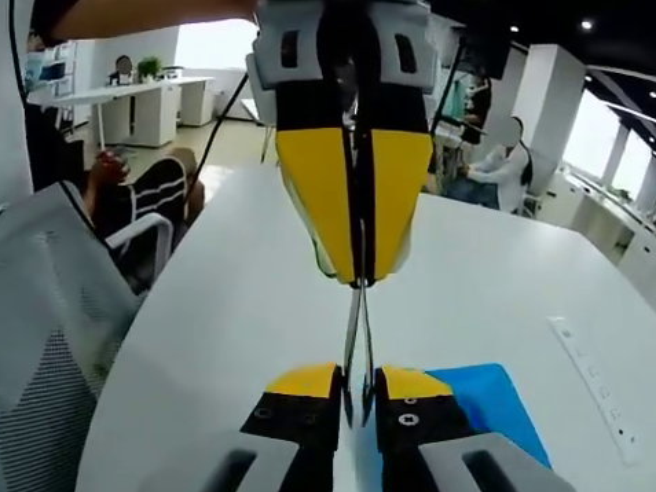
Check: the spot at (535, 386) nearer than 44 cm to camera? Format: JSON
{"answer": true}
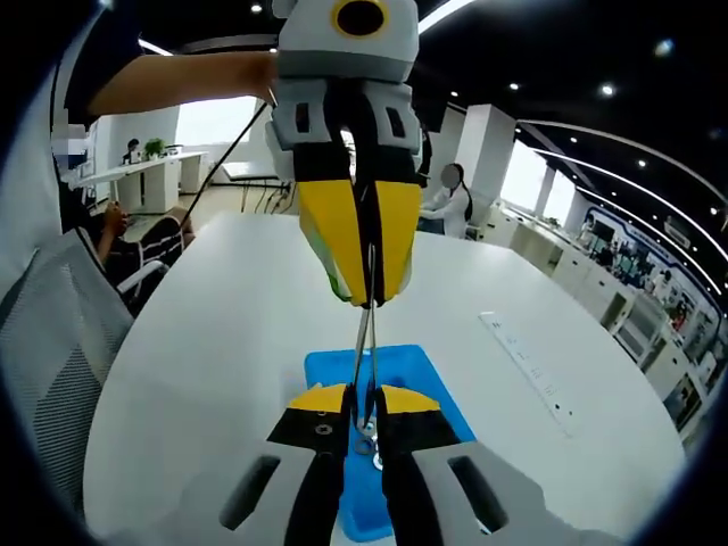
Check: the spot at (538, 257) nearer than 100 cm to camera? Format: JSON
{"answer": false}
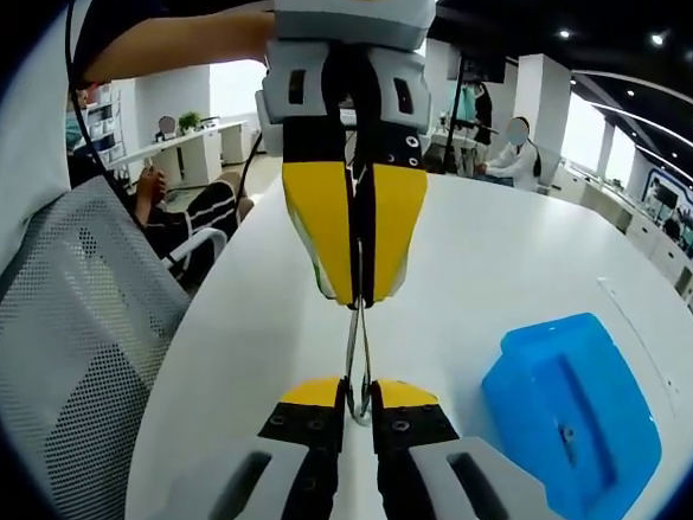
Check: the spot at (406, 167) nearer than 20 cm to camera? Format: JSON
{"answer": true}
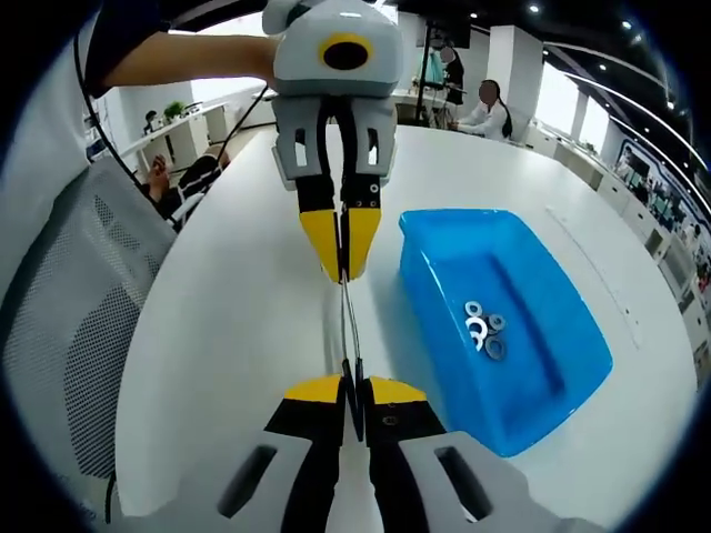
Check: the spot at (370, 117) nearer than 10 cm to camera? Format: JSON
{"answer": false}
